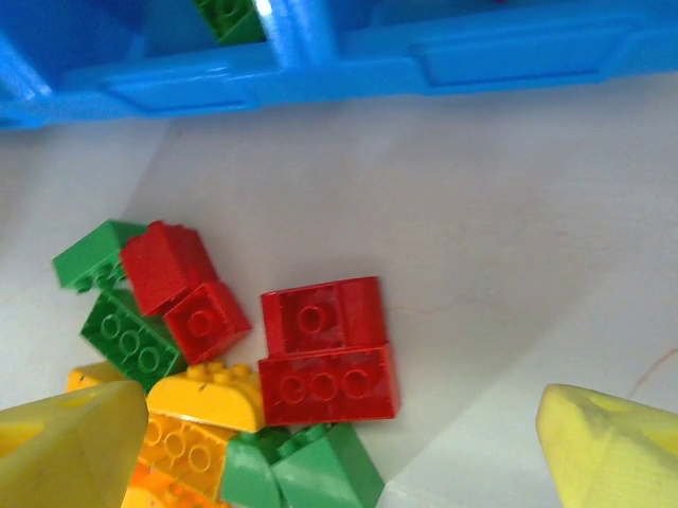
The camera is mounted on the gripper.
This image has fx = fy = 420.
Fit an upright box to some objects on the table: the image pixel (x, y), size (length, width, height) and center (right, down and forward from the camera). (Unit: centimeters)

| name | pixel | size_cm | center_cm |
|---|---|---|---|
| red toy block | [338, 314] | [5.8, 3.1, 2.3] | [-0.6, 3.1, 20.5] |
| red toy block | [209, 321] | [3.6, 3.5, 2.4] | [-6.7, 3.7, 22.4] |
| red toy block | [162, 265] | [4.2, 3.5, 3.1] | [-9.0, 0.8, 22.9] |

